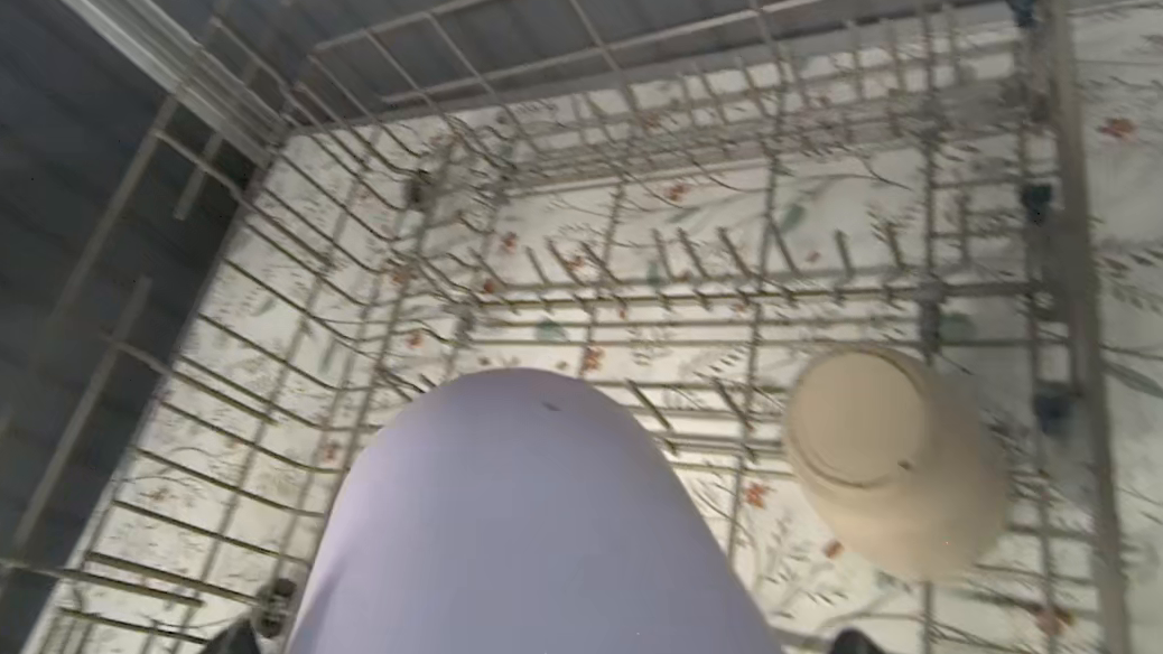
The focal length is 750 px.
Which direction of camera yaw, left or right, would take the beige cup farther from the middle of the image?
Left
Would you be wrong to say the beige cup is in neither the centre nor the left of the picture?
No
